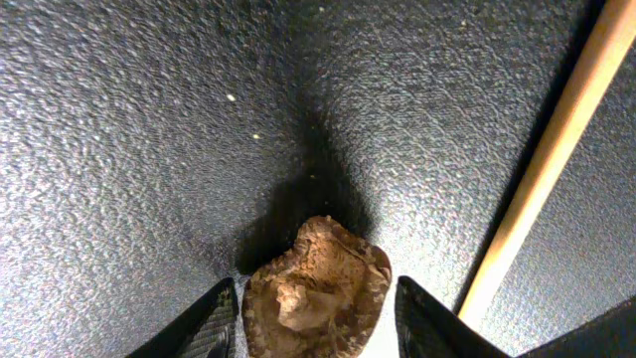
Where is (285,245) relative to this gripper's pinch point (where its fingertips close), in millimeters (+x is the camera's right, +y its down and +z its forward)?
(-9, -14, 1)

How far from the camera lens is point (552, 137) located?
8.9 centimetres

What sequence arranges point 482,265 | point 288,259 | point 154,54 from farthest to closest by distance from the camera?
point 482,265
point 288,259
point 154,54

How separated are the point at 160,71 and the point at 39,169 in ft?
0.118

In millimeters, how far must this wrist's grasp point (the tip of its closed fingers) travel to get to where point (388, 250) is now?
28

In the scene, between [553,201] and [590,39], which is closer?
[590,39]

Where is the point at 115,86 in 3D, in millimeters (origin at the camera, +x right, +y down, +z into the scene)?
(-41, -19, 64)

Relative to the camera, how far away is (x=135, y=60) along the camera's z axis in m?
0.062

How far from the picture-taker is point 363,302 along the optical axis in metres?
0.086

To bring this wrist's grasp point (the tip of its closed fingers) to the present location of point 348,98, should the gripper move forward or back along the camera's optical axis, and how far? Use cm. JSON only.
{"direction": "back", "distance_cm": 2.1}

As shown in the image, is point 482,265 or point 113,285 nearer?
point 113,285

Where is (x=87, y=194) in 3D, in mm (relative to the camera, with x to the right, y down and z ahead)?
(-55, 3, 76)

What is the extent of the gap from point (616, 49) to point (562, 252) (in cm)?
8.0

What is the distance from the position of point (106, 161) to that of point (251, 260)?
1.85 inches

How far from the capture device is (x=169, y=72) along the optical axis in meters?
0.065

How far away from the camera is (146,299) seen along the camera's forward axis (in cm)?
9.9

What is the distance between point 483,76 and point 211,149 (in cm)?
6.7

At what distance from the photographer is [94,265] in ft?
0.289

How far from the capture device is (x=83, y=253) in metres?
0.085

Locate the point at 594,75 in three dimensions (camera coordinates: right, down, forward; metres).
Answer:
(0.068, -0.026, 0.078)

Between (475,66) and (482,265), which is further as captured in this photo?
(482,265)

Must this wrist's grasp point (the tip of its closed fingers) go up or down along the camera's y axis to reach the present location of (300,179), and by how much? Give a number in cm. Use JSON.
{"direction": "up", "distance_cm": 3.4}

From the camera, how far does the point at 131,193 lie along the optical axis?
3.06 inches

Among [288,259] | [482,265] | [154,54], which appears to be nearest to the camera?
[154,54]

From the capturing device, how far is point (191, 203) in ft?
0.271

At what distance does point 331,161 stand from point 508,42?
0.163ft

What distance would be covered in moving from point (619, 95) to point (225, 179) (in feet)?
0.356
